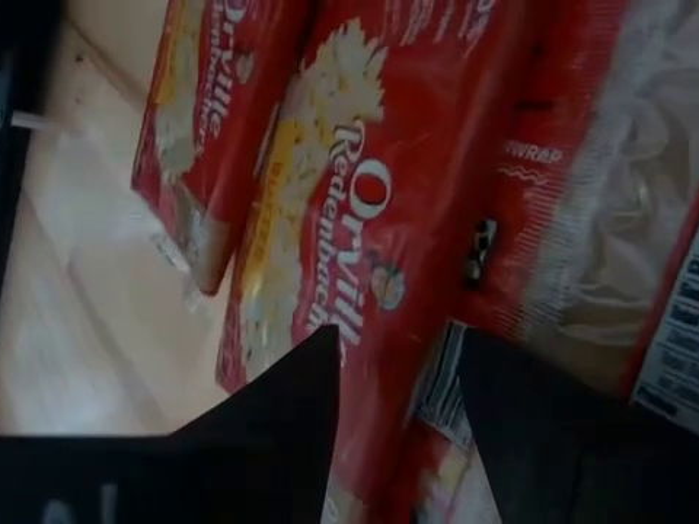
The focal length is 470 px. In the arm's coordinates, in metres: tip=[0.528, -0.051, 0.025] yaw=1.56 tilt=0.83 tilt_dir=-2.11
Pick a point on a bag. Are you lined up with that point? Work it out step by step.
Bag: at (389, 133)
Spot straight below the gripper: (409, 348)
Error right in the picture ≈ -0.002 m
Error up in the picture ≈ 0.050 m
Picture right, in the arm's axes = (cos(yaw), sin(yaw)) = (cos(1.56), sin(1.56)) = (0.011, 1.000)
Picture up, in the arm's axes = (-sin(yaw), cos(yaw)) = (-1.000, 0.011)
Move = error right * picture right + error up * picture up = -0.002 * (0.011, 1.000) + 0.050 * (-1.000, 0.011) = (-0.050, -0.001) m
New position = tip + move = (0.528, -0.051) + (-0.050, -0.001) = (0.478, -0.052) m
Length of the move = sqrt((-0.050)^2 + (-0.001)^2) = 0.050 m
Lined up (within 0.02 m)? 0.050 >= 0.02, so no
